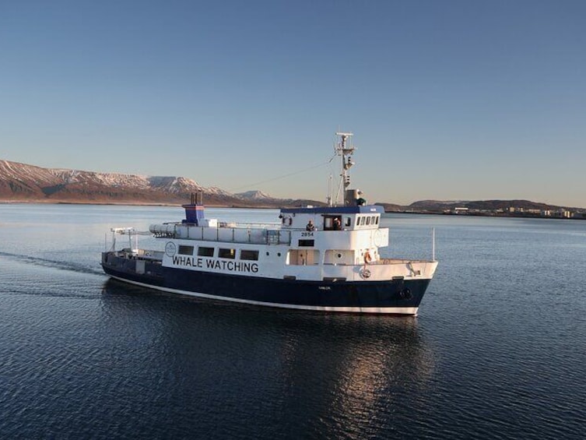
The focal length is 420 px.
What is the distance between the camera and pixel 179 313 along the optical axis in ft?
105

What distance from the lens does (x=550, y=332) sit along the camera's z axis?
29.0 metres

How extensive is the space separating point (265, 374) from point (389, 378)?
6323 millimetres

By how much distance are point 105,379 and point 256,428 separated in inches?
343

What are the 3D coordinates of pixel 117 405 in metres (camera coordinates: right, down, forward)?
(-7.60, 8.02, 18.25)

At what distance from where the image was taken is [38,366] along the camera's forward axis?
72.1ft

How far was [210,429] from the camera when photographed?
54.1ft

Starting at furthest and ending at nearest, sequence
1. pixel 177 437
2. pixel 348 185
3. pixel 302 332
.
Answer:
1. pixel 348 185
2. pixel 302 332
3. pixel 177 437

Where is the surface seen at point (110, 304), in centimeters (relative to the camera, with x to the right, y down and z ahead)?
(-1518, 700, 3507)

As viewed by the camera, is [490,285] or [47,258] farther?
[47,258]

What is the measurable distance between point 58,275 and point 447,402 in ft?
139

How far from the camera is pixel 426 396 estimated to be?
19514mm

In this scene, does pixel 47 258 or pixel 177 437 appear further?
pixel 47 258

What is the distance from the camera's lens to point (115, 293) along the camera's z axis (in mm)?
38574

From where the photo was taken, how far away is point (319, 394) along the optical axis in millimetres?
19709

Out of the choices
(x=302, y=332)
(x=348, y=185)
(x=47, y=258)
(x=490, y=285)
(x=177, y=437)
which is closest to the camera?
(x=177, y=437)

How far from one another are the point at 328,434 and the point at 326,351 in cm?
840

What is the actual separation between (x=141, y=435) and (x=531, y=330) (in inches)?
1025

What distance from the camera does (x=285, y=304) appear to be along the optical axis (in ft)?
105

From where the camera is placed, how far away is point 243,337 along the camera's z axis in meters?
26.7

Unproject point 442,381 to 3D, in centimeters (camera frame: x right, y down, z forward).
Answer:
(747, 806, 2102)

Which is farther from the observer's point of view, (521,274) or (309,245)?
(521,274)

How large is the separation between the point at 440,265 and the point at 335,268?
1270 inches
